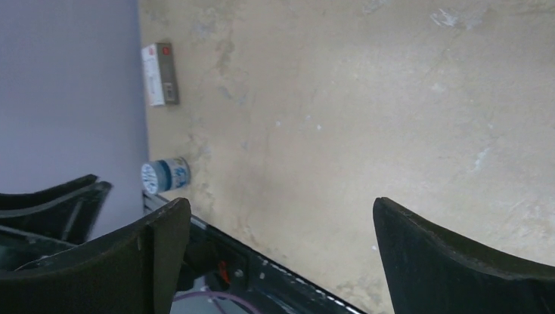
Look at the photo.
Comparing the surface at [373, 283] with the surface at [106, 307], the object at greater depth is the surface at [373, 283].
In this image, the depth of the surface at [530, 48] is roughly twenty-six centimetres.
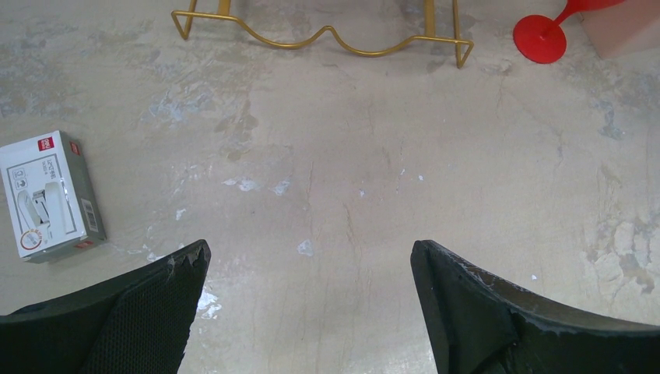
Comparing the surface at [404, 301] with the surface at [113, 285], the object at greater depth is the surface at [404, 301].
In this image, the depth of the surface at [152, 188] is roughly thirty-four centimetres.
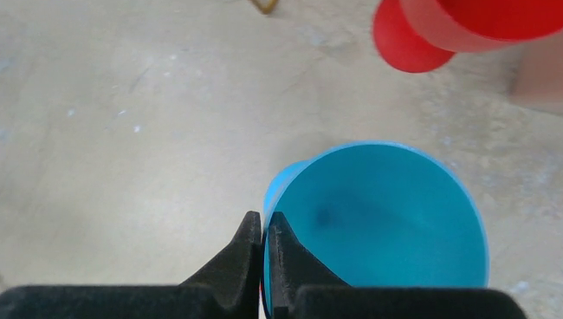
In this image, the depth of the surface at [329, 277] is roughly eight centimetres.
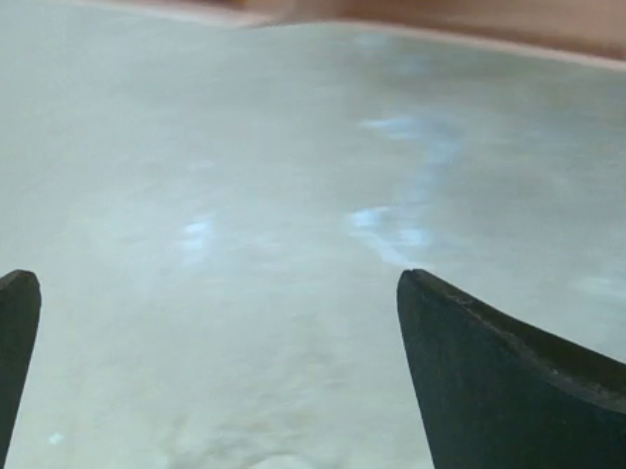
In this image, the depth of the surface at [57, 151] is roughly twenty-six centimetres.
